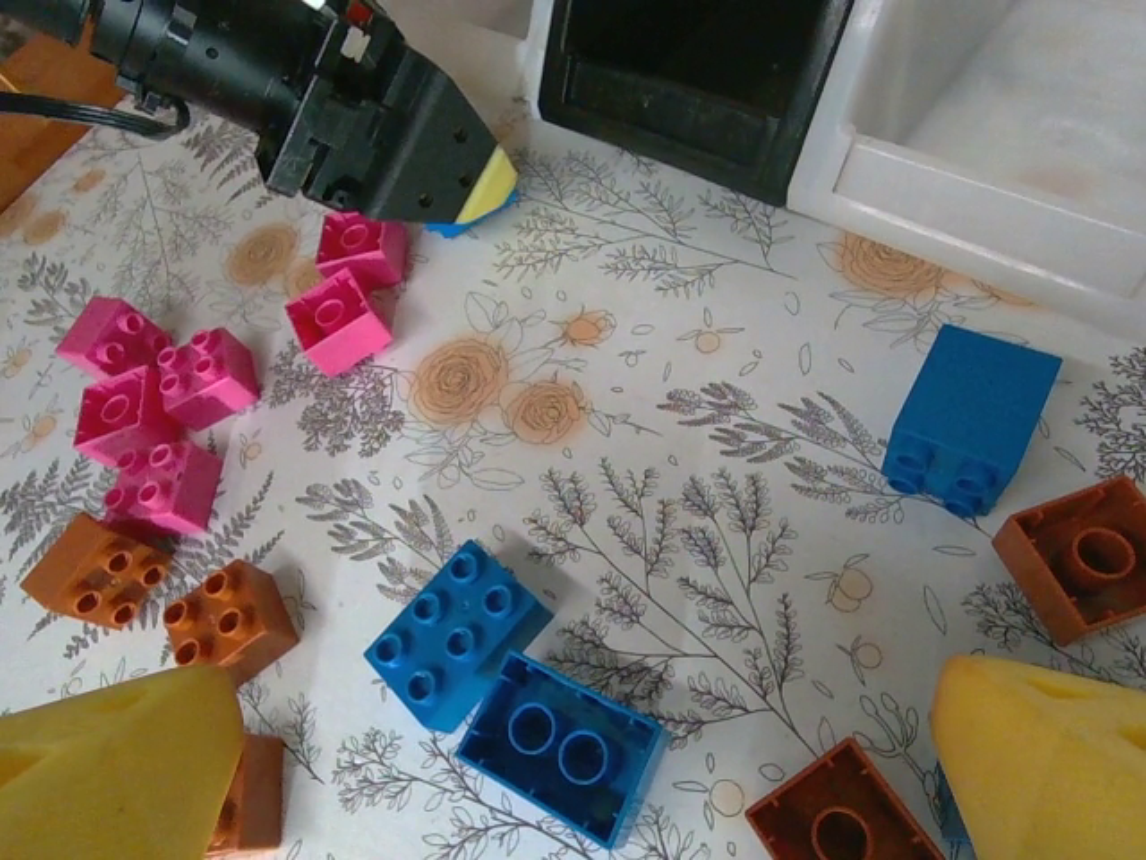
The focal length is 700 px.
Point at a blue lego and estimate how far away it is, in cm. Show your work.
Position in the image: (969, 420)
Opposite edges: (936, 497), (999, 341)
Span in the image = sqrt((999 - 936)**2 + (497 - 341)**2) = 168 px
Real span ~ 4.7 cm
Depth = focal length * real span / span in the image = 700 * 4.7 / 168 = 19.6 cm
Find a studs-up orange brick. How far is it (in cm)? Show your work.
Position in the image: (97, 574)
Opposite edges: (75, 617), (117, 532)
Span in the image = sqrt((117 - 75)**2 + (617 - 532)**2) = 95 px
Real span ~ 3.1 cm
Depth = focal length * real span / span in the image = 700 * 3.1 / 95 = 22.8 cm
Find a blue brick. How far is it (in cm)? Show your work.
Position in the image: (439, 654)
Opposite edges: (402, 699), (513, 576)
Span in the image = sqrt((513 - 402)**2 + (699 - 576)**2) = 166 px
Real span ~ 4.7 cm
Depth = focal length * real span / span in the image = 700 * 4.7 / 166 = 19.8 cm
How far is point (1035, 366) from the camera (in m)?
0.189
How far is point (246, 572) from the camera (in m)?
0.236
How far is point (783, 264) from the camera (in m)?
0.265
